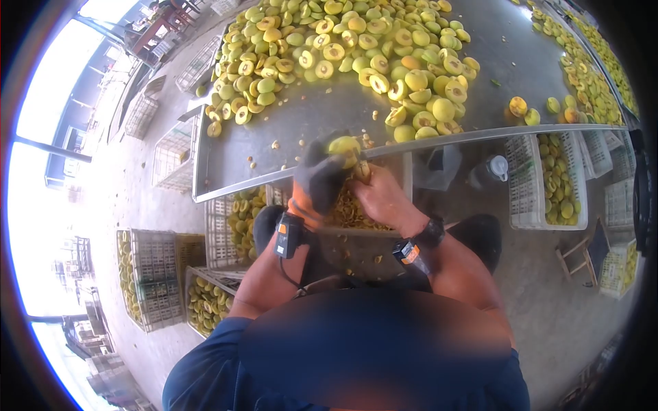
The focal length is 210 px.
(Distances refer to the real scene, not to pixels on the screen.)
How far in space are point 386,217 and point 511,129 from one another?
468mm

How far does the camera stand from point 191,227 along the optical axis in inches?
44.12

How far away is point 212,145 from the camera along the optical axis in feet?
2.214

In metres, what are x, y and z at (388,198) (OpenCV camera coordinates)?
(0.089, -0.008, 0.317)

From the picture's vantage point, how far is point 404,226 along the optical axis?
1.031 ft

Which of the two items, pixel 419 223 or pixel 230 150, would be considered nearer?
pixel 419 223

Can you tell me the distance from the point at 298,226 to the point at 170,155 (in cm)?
144.0

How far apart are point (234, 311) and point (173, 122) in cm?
193.2

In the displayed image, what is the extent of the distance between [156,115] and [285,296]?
2.664 meters

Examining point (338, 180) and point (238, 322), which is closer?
point (238, 322)

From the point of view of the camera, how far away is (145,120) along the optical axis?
1.646 m

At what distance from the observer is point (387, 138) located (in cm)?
53.0

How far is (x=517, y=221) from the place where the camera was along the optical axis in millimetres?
673

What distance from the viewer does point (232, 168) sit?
0.622 meters

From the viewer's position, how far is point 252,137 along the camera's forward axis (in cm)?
62.5

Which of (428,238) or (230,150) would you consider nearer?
(428,238)

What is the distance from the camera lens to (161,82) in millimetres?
1903

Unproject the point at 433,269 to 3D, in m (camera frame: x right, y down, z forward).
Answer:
(0.165, 0.104, 0.296)

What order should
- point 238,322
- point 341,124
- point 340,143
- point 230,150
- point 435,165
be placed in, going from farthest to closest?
point 435,165 → point 230,150 → point 341,124 → point 340,143 → point 238,322

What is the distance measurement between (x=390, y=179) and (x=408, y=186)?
316mm

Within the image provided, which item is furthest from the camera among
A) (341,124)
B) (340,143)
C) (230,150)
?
(230,150)

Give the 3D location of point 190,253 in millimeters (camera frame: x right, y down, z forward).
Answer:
(-722, 259, 904)

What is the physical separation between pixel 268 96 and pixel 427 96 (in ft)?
1.570
